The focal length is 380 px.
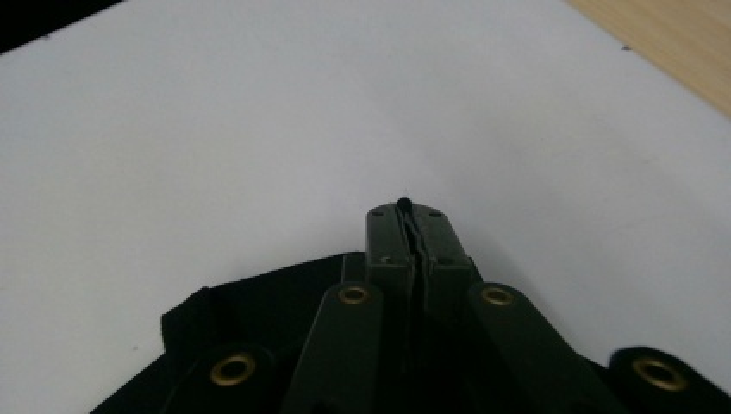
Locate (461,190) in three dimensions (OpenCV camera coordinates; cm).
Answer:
(4.0, -0.7, 15.4)

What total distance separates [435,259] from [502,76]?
13.1 cm

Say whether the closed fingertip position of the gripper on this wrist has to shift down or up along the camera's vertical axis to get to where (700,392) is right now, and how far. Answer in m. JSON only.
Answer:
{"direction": "down", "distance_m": 0.020}

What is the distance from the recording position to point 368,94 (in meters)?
0.181

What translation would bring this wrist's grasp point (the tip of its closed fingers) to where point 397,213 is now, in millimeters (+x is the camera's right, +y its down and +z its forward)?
(1, -5, 2)

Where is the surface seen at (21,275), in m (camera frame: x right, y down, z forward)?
(-0.147, 0.029, 0.160)

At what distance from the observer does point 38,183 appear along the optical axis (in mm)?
180

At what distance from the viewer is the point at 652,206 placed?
0.469 feet

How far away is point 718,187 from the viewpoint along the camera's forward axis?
0.144 m

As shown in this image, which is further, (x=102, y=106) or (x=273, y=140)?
(x=102, y=106)

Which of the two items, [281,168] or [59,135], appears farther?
[59,135]

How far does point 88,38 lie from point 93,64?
25mm

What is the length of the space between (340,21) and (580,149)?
0.452 ft

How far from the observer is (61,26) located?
0.232m

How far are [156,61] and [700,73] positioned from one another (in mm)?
290

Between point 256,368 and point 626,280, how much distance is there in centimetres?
13.4

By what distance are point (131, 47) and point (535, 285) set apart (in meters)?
0.244

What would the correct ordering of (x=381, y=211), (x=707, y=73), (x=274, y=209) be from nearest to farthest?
(x=381, y=211) < (x=274, y=209) < (x=707, y=73)

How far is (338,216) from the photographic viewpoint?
0.510 ft

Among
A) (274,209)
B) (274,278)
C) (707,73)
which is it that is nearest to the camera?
(274,278)

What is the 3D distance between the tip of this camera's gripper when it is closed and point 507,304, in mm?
47

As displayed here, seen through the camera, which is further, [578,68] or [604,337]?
[578,68]

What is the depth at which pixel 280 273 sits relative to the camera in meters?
0.138

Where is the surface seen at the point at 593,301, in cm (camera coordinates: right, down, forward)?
(8.1, 3.3, 13.1)

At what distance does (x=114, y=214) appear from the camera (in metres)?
0.167

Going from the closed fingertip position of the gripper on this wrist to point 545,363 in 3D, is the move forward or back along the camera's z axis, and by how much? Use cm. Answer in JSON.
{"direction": "back", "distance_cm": 5.7}

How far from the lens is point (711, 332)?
12.3 centimetres
